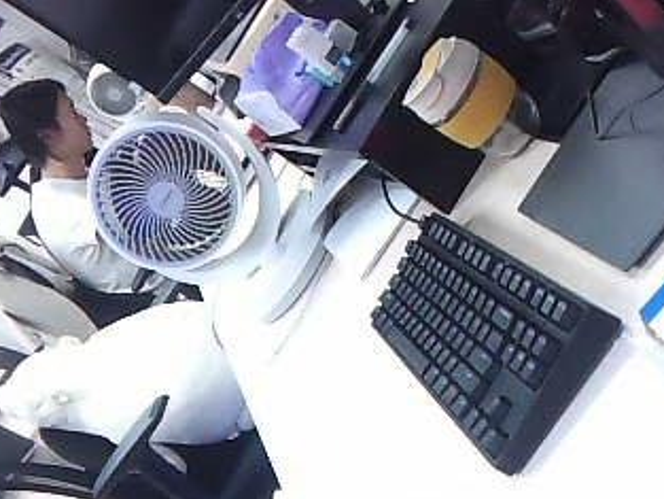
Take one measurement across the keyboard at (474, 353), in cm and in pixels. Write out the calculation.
True span ≈ 13.3 cm
Endpoints: (443, 407), (526, 266)
Span in the image = √((526 − 443)² + (407 − 266)²) = 164 px
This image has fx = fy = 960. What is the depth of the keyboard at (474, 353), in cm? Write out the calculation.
Depth = focal length × true span / span in the image = 960 × 13.3 / 164 = 77.9 cm
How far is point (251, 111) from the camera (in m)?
1.215
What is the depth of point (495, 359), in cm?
74.3
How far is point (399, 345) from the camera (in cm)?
90.9
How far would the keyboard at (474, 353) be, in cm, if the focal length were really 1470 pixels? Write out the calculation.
Depth = focal length × true span / span in the image = 1470 × 13.3 / 164 = 119.2 cm
